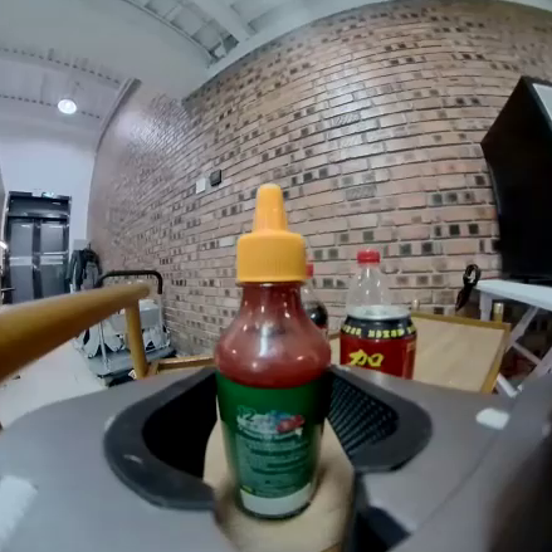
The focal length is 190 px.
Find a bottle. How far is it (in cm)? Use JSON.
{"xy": [273, 356], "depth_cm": 8.5}
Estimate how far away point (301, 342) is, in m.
0.091
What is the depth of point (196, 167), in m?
1.236
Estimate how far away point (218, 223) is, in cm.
113.5
